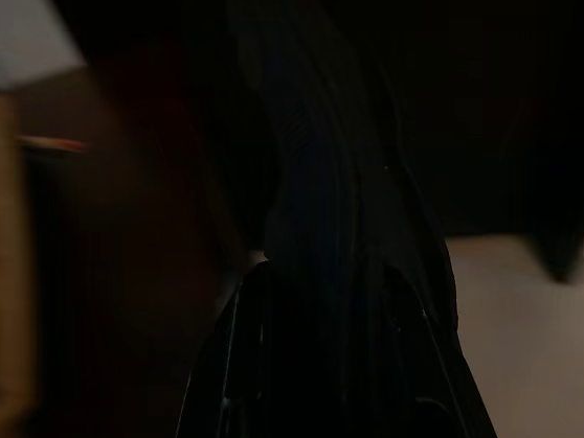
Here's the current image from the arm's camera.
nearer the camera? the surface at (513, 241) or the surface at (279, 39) surface at (279, 39)
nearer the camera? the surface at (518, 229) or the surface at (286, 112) surface at (286, 112)
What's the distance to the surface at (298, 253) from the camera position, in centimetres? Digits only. 9.2
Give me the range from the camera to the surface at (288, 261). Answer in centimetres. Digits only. 9.3
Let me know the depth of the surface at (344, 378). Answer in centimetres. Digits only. 7.7
